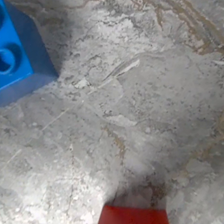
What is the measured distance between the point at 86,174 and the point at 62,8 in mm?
79

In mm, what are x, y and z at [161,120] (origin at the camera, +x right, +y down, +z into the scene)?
(25, 3, 156)

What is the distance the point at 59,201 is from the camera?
0.163 m

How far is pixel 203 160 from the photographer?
15.5cm

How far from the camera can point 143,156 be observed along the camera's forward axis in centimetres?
15.8

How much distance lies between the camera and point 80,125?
16.0 cm

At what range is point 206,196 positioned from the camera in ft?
0.511

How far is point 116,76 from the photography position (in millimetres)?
157

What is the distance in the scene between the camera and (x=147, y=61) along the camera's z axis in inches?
6.11

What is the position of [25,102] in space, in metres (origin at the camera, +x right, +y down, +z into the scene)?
(-0.043, -0.005, 0.162)

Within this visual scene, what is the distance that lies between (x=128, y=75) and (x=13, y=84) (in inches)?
2.22

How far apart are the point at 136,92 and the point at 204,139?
40mm

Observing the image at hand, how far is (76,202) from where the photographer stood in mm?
162

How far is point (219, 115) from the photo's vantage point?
153 mm

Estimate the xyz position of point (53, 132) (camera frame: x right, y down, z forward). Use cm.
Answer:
(-2.9, 0.9, 16.1)
